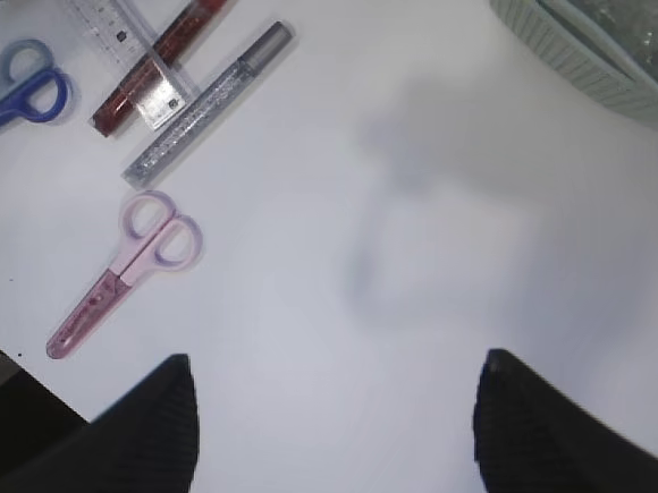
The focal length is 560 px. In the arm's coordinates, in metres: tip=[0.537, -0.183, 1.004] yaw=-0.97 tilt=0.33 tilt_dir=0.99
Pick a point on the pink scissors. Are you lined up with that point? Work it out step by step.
Pink scissors: at (140, 257)
Spot straight below the gripper: (372, 251)
Gap right in the picture ≈ -0.141 m
Gap up in the picture ≈ -0.006 m
Picture right, in the arm's axes = (cos(yaw), sin(yaw)) = (cos(-0.97), sin(-0.97)) = (0.565, -0.825)
Picture up, in the arm's axes = (-sin(yaw), cos(yaw)) = (0.825, 0.565)
Move = gap right × picture right + gap up × picture up = -0.141 × (0.565, -0.825) + (-0.006) × (0.825, 0.565) = (-0.085, 0.113) m
Goal = tip + move = (0.537, -0.183) + (-0.085, 0.113) = (0.452, -0.070) m
Distance to move = √((-0.085)² + 0.113²) = 0.141 m
Lined up (within 0.02 m)? 0.141 ≥ 0.02, so no
